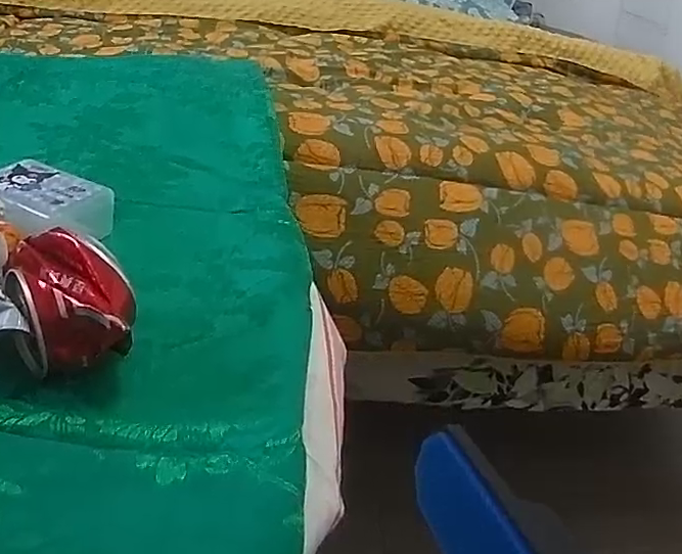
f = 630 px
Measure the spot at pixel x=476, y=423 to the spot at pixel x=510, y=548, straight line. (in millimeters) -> 955 mm
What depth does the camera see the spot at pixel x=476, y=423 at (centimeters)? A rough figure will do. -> 101 cm
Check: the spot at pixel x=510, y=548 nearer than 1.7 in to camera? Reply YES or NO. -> NO
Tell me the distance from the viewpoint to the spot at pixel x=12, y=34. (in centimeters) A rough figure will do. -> 89 cm
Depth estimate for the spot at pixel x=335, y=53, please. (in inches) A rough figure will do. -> 41 in
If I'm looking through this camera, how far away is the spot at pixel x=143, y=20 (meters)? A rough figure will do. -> 1.05 m
